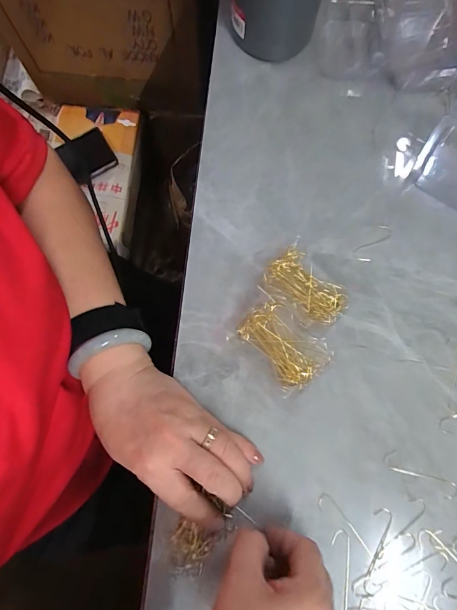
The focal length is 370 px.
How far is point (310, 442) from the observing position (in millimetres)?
304

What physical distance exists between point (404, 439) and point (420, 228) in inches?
7.42

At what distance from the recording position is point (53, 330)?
25.0 cm

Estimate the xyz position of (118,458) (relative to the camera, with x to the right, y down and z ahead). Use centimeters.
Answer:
(-7.9, 11.0, 26.6)

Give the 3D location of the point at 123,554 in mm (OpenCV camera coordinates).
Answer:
(-147, 349, 520)

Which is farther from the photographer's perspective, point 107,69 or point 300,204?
point 107,69

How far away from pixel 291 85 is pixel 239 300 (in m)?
0.232

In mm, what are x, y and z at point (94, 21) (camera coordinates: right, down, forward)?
(-204, -431, 566)

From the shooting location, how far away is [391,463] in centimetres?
30.1

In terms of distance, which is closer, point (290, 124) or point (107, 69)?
point (290, 124)

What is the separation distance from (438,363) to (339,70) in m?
0.304

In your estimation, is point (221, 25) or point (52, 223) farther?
point (221, 25)

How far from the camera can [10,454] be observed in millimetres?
227

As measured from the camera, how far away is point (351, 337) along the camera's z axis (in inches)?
12.71

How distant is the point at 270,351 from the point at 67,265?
178mm

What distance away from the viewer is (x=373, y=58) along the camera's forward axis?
37.6 centimetres

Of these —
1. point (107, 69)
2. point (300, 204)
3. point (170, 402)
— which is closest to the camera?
point (170, 402)

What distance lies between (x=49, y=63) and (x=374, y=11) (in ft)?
1.815

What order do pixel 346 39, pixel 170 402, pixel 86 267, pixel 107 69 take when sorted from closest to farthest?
pixel 170 402
pixel 86 267
pixel 346 39
pixel 107 69

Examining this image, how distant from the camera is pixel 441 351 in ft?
1.054

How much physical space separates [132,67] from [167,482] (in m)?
0.677

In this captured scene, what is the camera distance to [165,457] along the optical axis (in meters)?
0.254

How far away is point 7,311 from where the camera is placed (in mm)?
220
